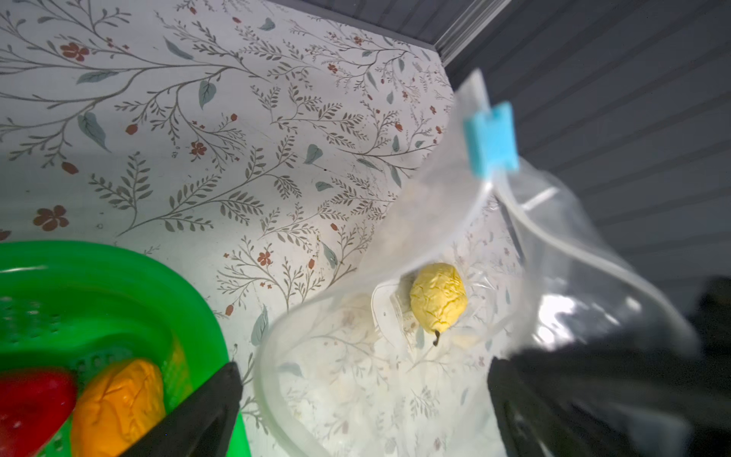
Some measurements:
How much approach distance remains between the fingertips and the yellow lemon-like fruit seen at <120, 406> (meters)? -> 0.027 m
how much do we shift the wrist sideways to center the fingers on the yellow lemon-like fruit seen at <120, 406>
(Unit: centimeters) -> 13.7 cm left
